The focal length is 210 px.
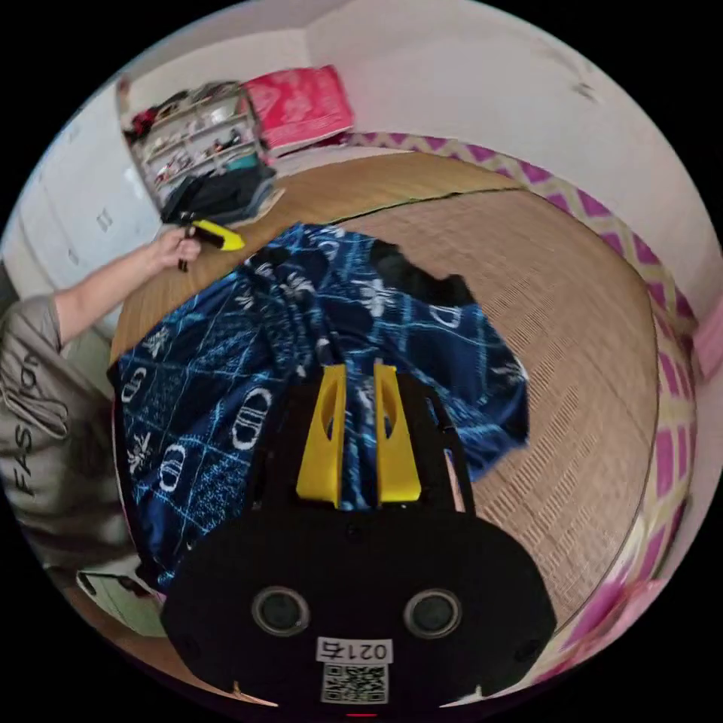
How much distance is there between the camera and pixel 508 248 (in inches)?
16.63

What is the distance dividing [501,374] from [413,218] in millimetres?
487

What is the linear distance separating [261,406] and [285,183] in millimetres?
1164

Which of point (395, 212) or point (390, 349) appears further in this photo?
point (395, 212)

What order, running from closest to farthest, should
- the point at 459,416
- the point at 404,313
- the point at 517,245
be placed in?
the point at 459,416 → the point at 404,313 → the point at 517,245

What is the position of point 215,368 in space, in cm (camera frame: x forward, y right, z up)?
(28.4, -23.0, -0.3)

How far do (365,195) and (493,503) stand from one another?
2.814 feet

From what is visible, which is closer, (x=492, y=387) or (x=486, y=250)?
(x=492, y=387)

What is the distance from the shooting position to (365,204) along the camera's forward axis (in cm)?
54.6

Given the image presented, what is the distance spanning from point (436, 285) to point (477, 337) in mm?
118

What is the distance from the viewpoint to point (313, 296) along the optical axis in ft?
1.07

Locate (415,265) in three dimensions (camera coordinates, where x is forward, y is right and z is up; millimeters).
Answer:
(369, 97, 191)

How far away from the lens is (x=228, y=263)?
445 mm

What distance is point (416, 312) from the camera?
0.989 feet

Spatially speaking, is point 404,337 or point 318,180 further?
point 318,180

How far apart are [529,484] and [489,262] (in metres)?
0.43

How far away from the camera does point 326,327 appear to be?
0.976 feet

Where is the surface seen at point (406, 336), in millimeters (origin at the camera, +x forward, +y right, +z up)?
(284, 58, 42)

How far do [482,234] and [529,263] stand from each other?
0.14 m

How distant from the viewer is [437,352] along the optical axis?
267mm

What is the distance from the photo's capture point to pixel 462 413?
0.22 m

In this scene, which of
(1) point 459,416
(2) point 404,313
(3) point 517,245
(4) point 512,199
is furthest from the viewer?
(4) point 512,199

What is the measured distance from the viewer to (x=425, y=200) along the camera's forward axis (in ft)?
1.84
